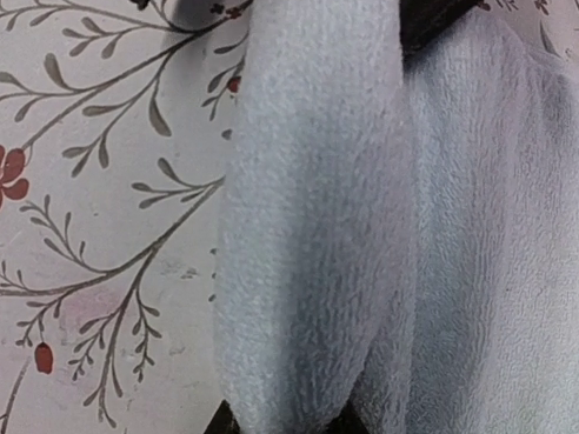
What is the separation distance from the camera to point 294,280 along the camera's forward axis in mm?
72

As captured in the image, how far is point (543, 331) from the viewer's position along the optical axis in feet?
0.403

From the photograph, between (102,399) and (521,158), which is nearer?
(102,399)

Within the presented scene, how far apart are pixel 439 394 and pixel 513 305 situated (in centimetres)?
3.9

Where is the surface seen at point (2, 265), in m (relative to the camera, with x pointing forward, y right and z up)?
(0.085, -0.074, -0.013)

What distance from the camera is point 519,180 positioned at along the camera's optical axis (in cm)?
12.0

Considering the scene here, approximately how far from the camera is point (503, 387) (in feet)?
0.378

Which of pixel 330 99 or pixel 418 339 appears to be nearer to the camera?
pixel 330 99

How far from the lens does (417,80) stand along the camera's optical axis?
10.8 centimetres

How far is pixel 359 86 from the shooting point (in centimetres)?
7.0

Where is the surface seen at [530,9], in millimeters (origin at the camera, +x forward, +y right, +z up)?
(145, 112, 94)

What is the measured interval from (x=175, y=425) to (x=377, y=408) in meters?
0.053

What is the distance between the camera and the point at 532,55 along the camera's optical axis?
124 mm

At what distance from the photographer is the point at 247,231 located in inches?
2.93

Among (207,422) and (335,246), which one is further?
(207,422)

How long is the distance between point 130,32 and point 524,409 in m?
0.180

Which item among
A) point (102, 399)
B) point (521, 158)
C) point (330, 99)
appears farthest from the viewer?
point (521, 158)

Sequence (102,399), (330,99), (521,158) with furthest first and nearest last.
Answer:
(521,158) > (102,399) > (330,99)

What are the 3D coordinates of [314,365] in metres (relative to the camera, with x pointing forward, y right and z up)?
(0.072, 0.005, -0.028)

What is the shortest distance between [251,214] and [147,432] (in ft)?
0.226

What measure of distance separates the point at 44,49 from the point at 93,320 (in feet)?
0.244

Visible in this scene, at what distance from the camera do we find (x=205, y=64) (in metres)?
0.102

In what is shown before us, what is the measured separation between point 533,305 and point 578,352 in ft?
0.132
